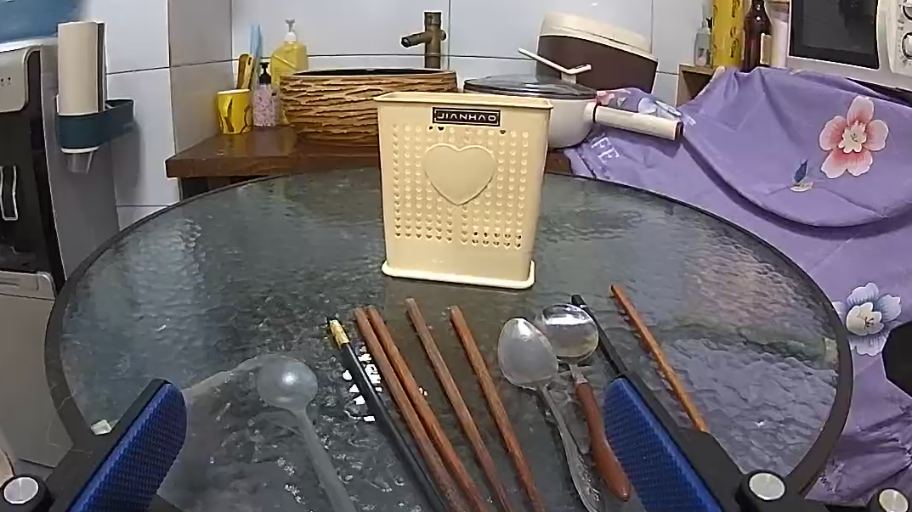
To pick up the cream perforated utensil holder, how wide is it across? ~5.1 inches
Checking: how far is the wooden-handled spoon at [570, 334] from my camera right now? ~12.9 inches
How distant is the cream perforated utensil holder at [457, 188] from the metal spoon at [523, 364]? ~6.4 inches
